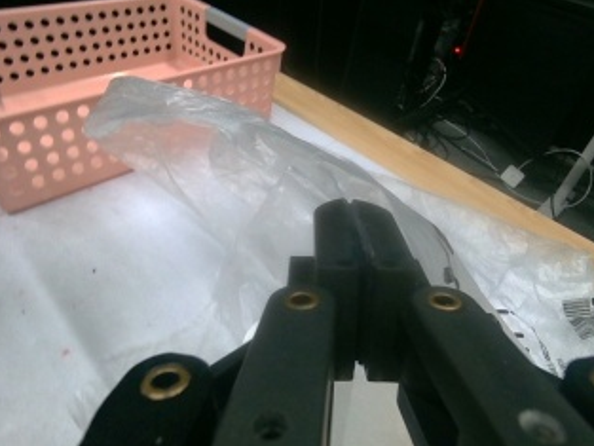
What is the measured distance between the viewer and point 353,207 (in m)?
0.110

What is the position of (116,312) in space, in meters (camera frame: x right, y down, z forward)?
(-0.115, 0.057, 0.270)

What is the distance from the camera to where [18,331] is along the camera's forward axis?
0.836 ft

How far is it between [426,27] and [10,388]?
5.778ft

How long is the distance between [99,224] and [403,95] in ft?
5.309

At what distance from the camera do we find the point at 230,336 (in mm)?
263

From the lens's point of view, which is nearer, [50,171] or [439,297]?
[439,297]

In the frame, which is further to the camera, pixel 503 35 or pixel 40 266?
pixel 503 35

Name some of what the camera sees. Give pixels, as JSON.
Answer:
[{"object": "plastic bag", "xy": [202, 150]}]

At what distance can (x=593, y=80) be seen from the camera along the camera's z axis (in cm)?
132.1

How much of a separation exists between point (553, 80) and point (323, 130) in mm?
1386

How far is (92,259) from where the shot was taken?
30.1 cm

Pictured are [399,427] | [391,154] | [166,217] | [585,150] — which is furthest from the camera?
[585,150]

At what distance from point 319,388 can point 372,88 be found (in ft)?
5.223

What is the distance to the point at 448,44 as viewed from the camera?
1.775m

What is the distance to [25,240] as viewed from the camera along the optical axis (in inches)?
12.16

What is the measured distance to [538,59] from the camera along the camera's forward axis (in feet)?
4.932

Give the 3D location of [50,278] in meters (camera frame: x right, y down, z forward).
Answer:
(-0.167, 0.037, 0.286)
